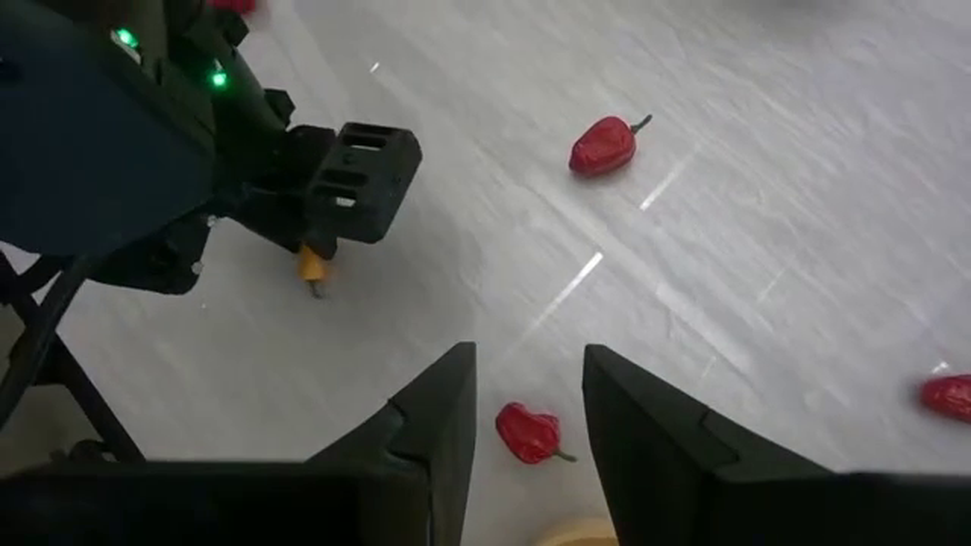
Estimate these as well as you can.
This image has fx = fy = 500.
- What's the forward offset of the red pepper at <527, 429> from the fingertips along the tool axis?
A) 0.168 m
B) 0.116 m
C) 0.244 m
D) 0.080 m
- B)
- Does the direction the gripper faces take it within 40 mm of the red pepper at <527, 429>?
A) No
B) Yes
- A)
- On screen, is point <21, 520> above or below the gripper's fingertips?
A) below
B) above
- A)
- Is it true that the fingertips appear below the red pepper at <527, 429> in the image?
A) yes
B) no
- B)
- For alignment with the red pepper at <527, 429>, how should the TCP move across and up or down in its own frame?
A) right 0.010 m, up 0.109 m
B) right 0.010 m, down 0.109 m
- B)
